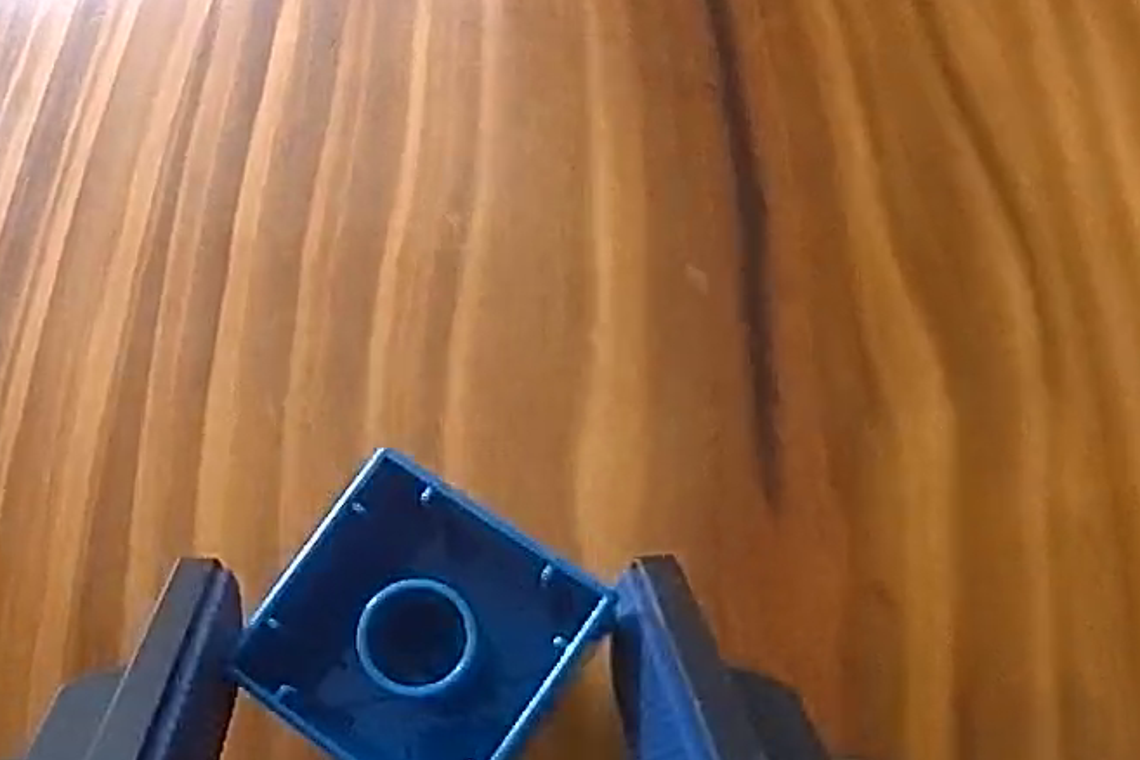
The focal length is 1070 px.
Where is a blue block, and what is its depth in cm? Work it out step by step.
Location: (427, 648)
Edge pixels: (331, 759), (502, 519)
Apparent span = √((502 − 331)² + (759 − 519)²) = 295 px
Physical span ≈ 2.9 cm
Distance = focal length × physical span ÷ apparent span = 1070 × 2.9 ÷ 295 = 10.5 cm
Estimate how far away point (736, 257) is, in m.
0.144
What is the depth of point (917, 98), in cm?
15.2
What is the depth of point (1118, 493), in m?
0.120
